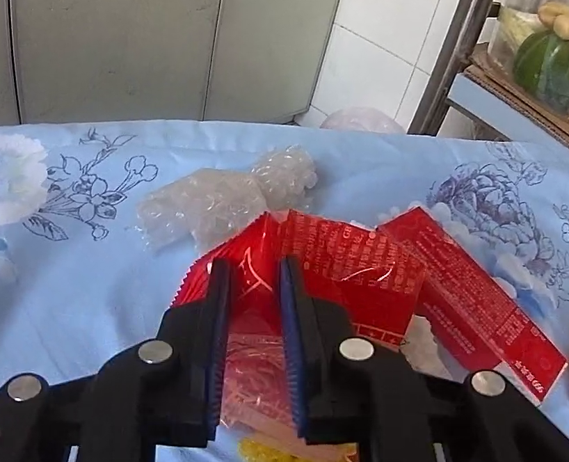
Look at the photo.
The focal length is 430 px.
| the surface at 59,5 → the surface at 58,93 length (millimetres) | 152 |
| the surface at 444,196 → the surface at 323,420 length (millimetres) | 268 |
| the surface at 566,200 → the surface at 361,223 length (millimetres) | 233 |
